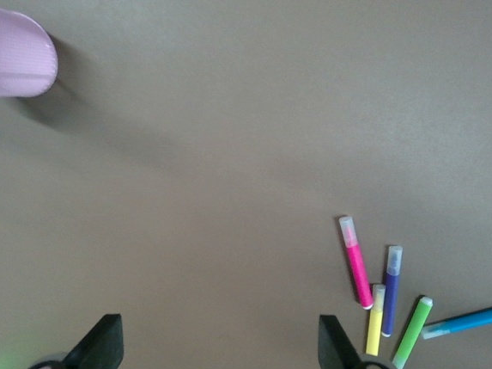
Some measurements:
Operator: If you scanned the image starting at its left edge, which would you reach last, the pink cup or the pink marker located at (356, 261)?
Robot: the pink marker
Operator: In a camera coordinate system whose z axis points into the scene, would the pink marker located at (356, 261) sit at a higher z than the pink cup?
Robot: yes
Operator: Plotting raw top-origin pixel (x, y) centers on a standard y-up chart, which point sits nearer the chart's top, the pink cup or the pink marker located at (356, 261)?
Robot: the pink marker
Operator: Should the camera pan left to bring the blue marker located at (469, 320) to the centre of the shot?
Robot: no
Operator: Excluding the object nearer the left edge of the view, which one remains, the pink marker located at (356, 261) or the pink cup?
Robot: the pink marker
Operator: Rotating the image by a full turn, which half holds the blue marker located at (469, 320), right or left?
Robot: right
